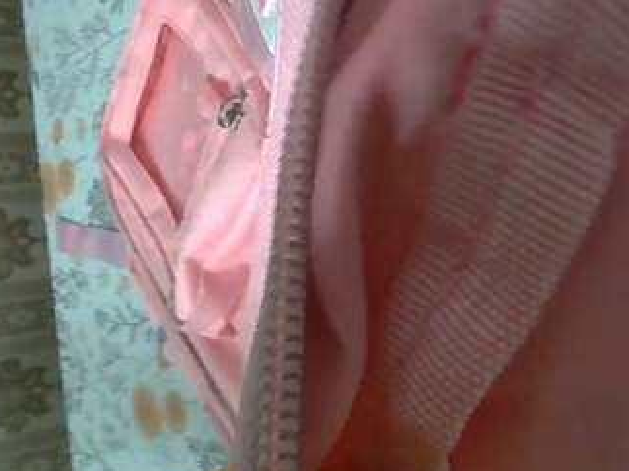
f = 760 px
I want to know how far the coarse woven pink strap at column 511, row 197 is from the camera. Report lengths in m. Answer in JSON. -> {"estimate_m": 0.085}
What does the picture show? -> A close-up of an open pink fabric bag with a zipper and a ribbed woven strap, lying on a light teal surface with a plant pattern.
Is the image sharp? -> No, it's rather soft and blurry
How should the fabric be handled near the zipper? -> Gently, keeping it clear of the teeth
